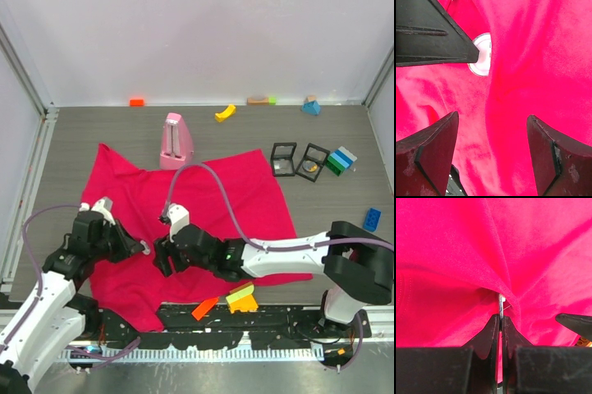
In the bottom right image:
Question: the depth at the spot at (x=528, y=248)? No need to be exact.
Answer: 9 inches

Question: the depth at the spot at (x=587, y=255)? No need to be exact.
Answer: 12 inches

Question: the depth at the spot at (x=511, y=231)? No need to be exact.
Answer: 8 inches

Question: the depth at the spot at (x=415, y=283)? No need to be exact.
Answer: 6 inches

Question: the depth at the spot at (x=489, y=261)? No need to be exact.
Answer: 7 inches

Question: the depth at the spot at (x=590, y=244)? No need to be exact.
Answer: 12 inches

